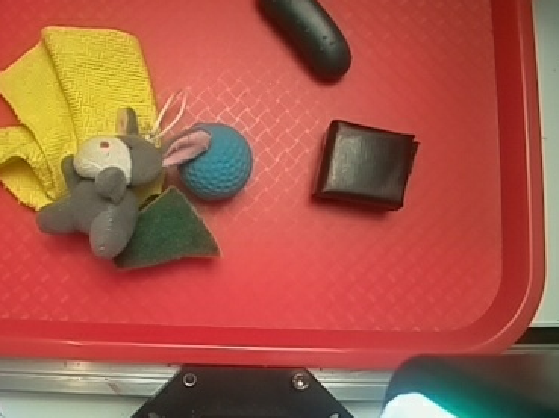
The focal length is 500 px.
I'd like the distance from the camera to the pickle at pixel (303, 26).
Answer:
28.9 cm
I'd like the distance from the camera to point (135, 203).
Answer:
24.0 cm
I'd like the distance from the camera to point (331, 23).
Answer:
29.2 cm
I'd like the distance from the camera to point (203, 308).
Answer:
27.8 cm
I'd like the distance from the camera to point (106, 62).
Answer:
27.3 cm
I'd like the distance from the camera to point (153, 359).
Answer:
25.8 cm
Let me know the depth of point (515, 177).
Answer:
31.1 cm
